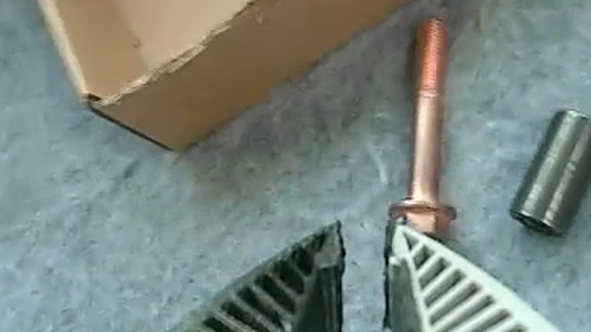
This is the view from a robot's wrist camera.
Bucketing x into two bins where bin 0 is the left half, which does the bare copper bolt at <429, 116> fall in, column 0 or column 1?
column 1
With columns numbered from the right edge, is the column shift that would bring the bare copper bolt at <429, 116> to the centre negative or positive?
positive
